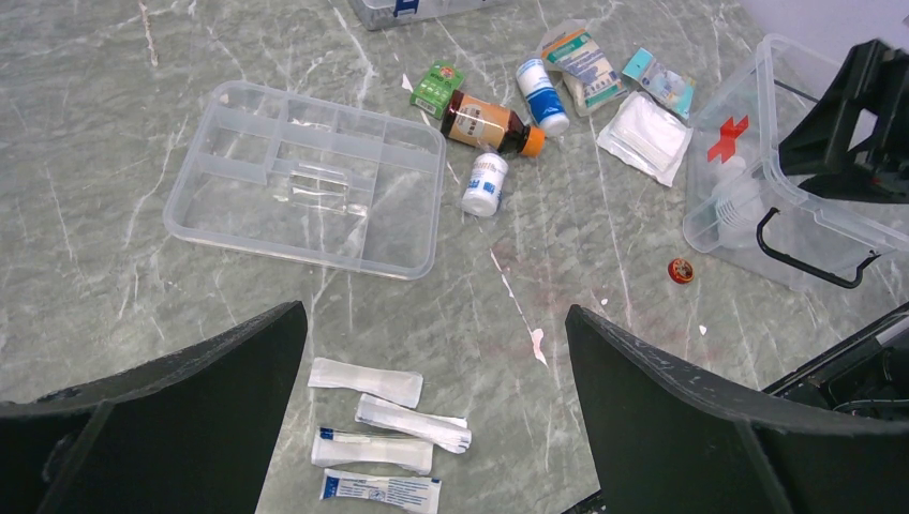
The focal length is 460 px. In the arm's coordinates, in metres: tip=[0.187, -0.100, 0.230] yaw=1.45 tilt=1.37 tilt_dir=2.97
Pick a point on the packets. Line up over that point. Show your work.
Packets: pixel (375, 450)
Spot straight below the gripper: (369, 411)
Offset right in the picture ≈ 0.007 m
Offset up in the picture ≈ -0.024 m
Picture right, in the arm's axes = (cos(yaw), sin(yaw)) = (cos(1.45), sin(1.45)) = (0.121, 0.993)
Picture up, in the arm's axes = (-sin(yaw), cos(yaw)) = (-0.993, 0.121)
Move = offset right × picture right + offset up × picture up = 0.007 × (0.121, 0.993) + (-0.024) × (-0.993, 0.121) = (0.025, 0.004) m
Target = tip + move = (0.187, -0.100) + (0.025, 0.004) = (0.212, -0.096) m
Distance to move = √(0.025² + 0.004²) = 0.025 m
Already lined up (within 0.02 m)? 0.025 ≥ 0.02, so no
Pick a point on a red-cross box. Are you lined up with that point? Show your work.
Red-cross box: pixel (713, 203)
Spot straight below the gripper: (369, 411)
Offset right in the picture ≈ 0.324 m
Offset up in the picture ≈ 0.215 m
Picture right, in the arm's axes = (cos(yaw), sin(yaw)) = (cos(1.45), sin(1.45)) = (0.121, 0.993)
Picture up, in the arm's axes = (-sin(yaw), cos(yaw)) = (-0.993, 0.121)
Move = offset right × picture right + offset up × picture up = 0.324 × (0.121, 0.993) + 0.215 × (-0.993, 0.121) = (-0.174, 0.348) m
Target = tip + move = (0.187, -0.100) + (-0.174, 0.348) = (0.013, 0.248) m
Distance to move = √((-0.174)² + 0.348²) = 0.389 m
Lined up (within 0.02 m)? 0.389 ≥ 0.02, so no
